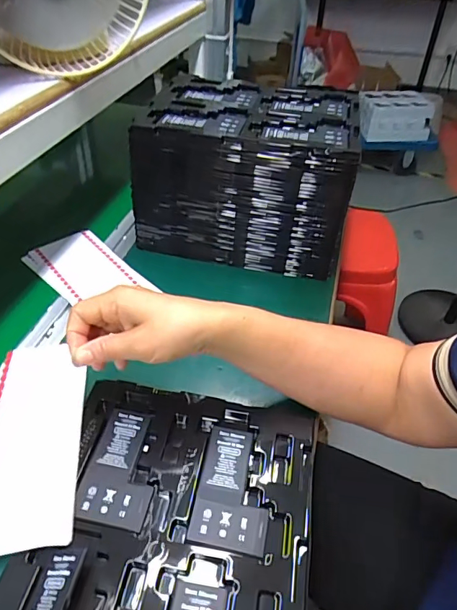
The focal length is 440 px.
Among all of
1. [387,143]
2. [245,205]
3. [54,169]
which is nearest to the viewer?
[245,205]

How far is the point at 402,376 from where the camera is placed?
405mm

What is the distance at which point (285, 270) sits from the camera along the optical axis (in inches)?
24.13

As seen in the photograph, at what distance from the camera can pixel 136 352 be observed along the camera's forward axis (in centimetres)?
35.1

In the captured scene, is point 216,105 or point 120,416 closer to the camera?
point 120,416

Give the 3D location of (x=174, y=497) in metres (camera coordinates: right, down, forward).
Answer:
(-0.046, 0.161, 0.371)

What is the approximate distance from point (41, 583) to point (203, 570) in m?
0.117

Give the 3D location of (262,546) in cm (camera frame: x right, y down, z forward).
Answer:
(2.7, 18.9, 34.7)

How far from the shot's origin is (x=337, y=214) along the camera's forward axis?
0.546 metres

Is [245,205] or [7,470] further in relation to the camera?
[245,205]

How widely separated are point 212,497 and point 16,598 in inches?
6.11

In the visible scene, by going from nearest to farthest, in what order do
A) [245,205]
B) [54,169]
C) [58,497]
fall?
[58,497]
[245,205]
[54,169]

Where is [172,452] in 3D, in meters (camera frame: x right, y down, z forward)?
(-0.051, 0.134, 0.402)

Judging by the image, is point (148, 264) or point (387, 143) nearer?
point (148, 264)

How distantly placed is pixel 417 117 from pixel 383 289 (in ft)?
4.568

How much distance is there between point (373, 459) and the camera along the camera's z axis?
0.601 m

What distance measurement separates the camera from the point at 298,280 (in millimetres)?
622

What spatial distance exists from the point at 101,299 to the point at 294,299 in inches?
13.72

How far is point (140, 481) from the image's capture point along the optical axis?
0.380 metres

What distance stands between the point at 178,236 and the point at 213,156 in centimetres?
13.0

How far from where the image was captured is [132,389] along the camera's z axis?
1.451ft

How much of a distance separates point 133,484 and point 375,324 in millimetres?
917

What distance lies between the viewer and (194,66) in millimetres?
901
